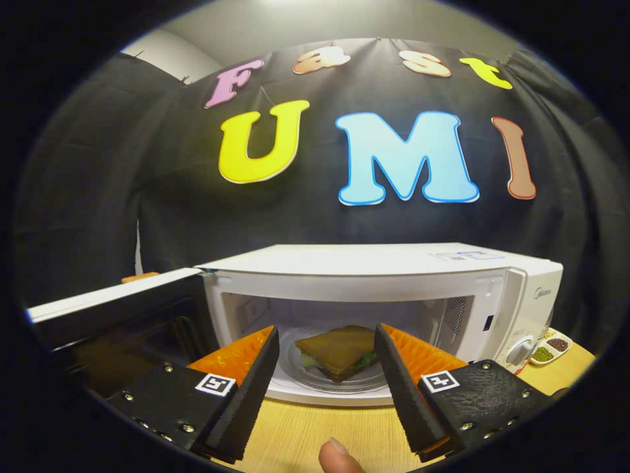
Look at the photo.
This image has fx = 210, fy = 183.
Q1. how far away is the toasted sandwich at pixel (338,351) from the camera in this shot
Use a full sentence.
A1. Looking through the camera, the toasted sandwich at pixel (338,351) is about 245 millimeters away.

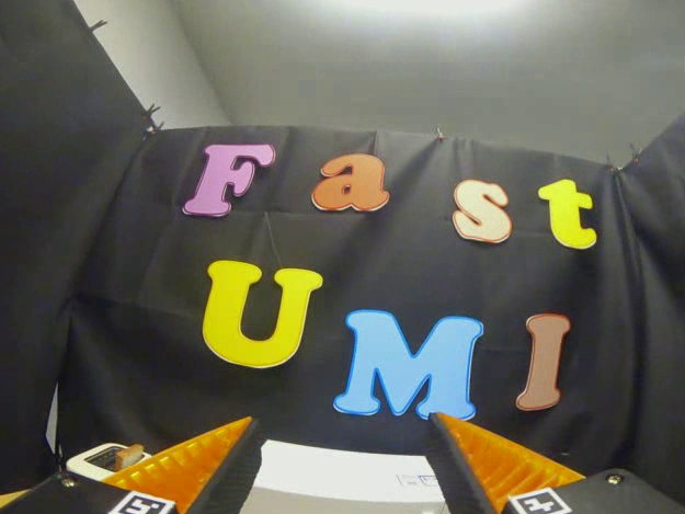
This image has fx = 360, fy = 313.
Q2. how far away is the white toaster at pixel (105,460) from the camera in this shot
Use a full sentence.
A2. Looking through the camera, the white toaster at pixel (105,460) is about 481 millimeters away.

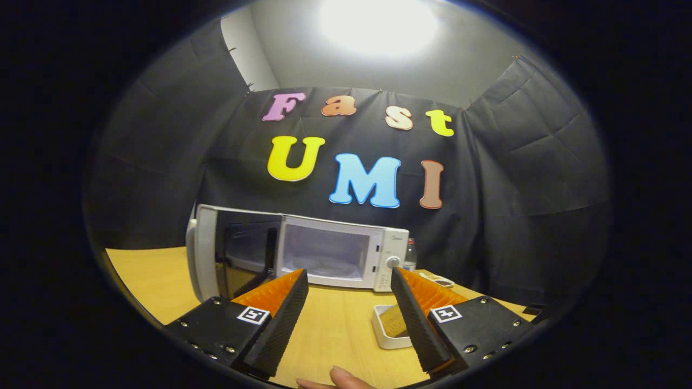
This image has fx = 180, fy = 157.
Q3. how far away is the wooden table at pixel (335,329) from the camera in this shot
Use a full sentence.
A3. Looking through the camera, the wooden table at pixel (335,329) is about 263 millimeters away.

